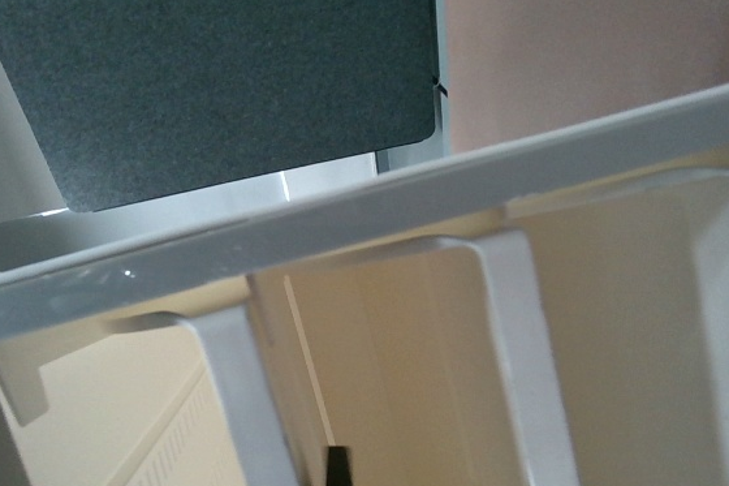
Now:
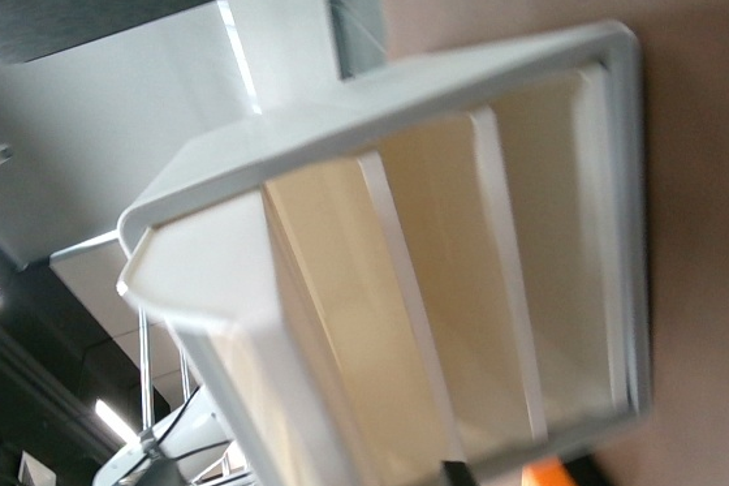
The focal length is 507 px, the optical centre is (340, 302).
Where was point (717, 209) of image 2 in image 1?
out of view
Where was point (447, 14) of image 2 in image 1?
[545, 129]
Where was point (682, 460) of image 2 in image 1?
out of view
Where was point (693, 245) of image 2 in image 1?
out of view
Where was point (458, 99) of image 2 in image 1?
[719, 119]
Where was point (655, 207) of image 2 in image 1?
out of view
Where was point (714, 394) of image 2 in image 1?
out of view
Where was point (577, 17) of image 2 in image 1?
out of view
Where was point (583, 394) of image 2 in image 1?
out of view
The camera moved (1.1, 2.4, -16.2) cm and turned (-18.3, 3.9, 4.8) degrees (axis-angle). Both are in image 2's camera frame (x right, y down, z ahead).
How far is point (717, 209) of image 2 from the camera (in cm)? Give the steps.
In image 1: out of view, so can't triangulate
Depth by eye: about 26.1 cm
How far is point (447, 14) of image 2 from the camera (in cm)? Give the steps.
In image 1: (545, 129)
Lens distortion: small
Without the rotation = (545, 129) rotated by (18.3, -3.9, -4.8) degrees = (515, -93)
Disparity in y = -93 - 14 = -107 px
Pixels from centre = -93 - 302 = -395 px
Depth = (focal length * move down - pixels from centre * move ahead) / disparity = (507 * 2.4 - (-395) * (-16.2)) / (-107) = (1216.8 - 6399) / (-107) = -5182.2 / (-107) = 48.4 cm
